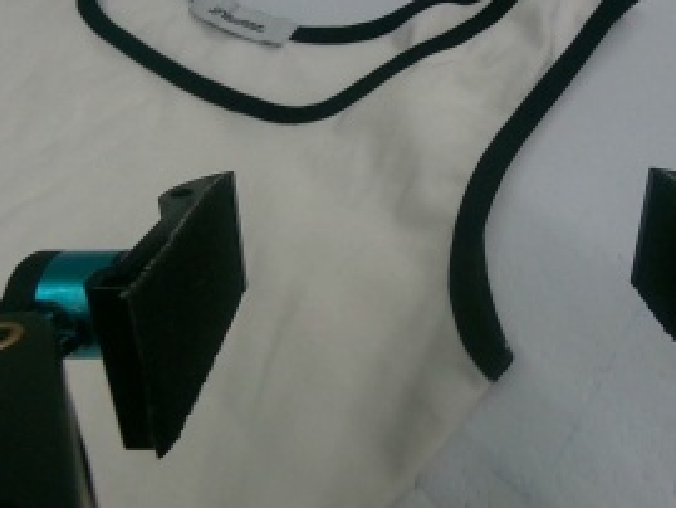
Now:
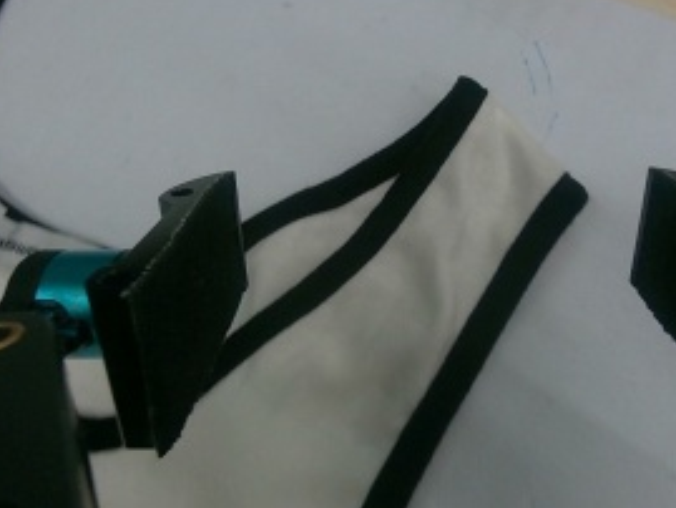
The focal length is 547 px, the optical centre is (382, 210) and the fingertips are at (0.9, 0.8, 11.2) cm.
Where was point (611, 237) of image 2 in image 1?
[649, 38]
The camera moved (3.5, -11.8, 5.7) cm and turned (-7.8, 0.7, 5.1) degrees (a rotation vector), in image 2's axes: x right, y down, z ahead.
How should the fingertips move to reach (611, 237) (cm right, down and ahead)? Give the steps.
Same point in image 1: (649, 38)
Lens distortion: small
Without the rotation = (649, 38) rotated by (7.8, -0.7, -5.1) degrees = (635, -71)
Shift in y = -71 - 237 = -308 px
Pixels from centre = -71 - 210 = -281 px
Depth = (focal length · move down - pixels from centre · move ahead) / shift = (547 · (-11.8) - (-281) · 5.7) / (-308) = (-6454.6 - (-1601.7)) / (-308) = -4852.9 / (-308) = 15.8 cm
Right of the camera = (x - centre x) · depth / focal length = (611 - 382) · 15.8 / 547 = 6.6 cm
Down from the camera = (y - centre y) · depth / focal length = (237 - 210) · 15.8 / 547 = 0.8 cm
From the fingertips = (right, down, depth) - fingertips = (6.6, 0.8, 15.8) - (0.9, 0.8, 11.2) = (5.7, 0.0, 4.6) cm
Would closing now pinch that exact spot? no
